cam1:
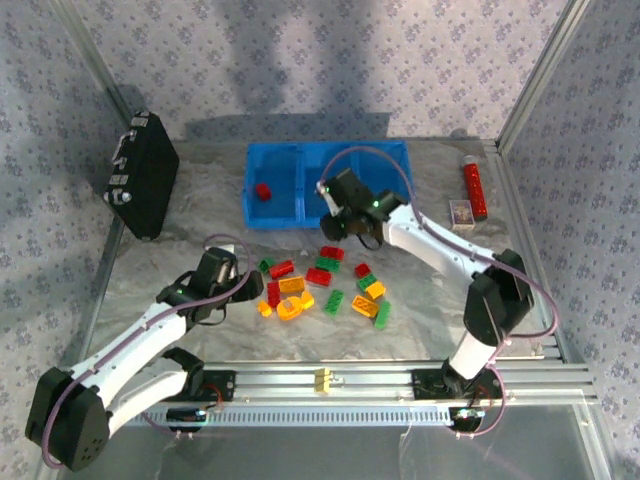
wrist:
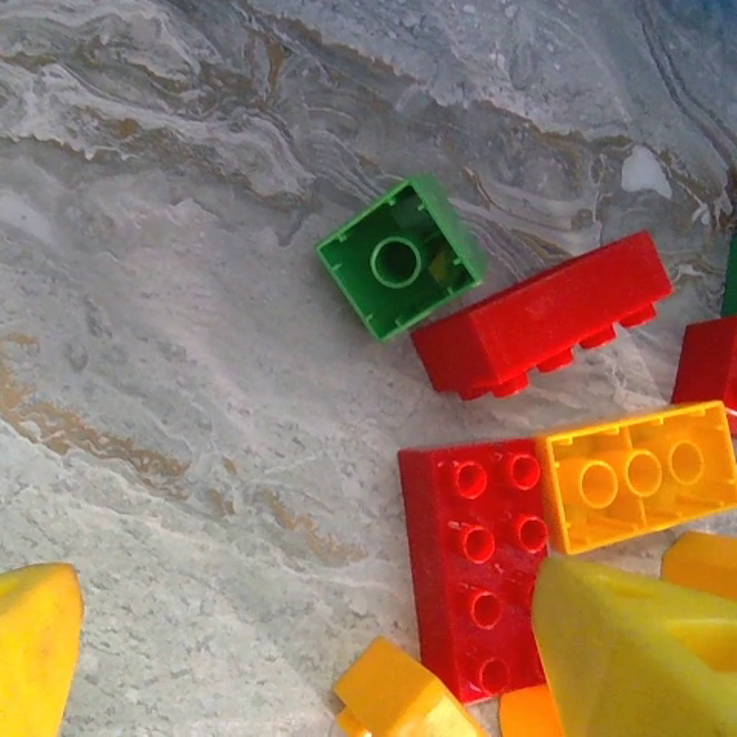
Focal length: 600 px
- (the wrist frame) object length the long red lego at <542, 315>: 7cm
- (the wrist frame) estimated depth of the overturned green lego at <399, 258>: 16cm
